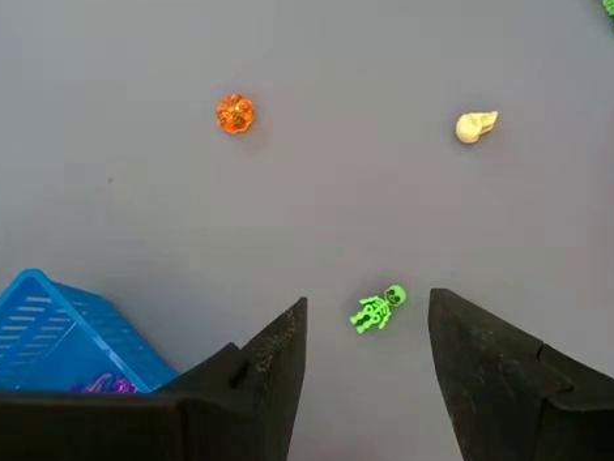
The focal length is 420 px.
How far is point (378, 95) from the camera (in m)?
0.258
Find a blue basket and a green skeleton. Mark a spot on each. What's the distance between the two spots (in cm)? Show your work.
Blue basket: at (51, 337), depth: about 26.0 cm
Green skeleton: at (374, 315), depth: about 23.8 cm
Difference in the image plane: about 19.8 cm
Depth difference = 26.0 - 23.8 = 2.2 cm
Total distance = sqrt(difference in the image plane^2 + depth difference^2) = sqrt(19.8^2 + 2.2^2) = 19.9 cm
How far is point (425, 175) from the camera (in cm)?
25.1
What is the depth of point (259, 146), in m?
0.265
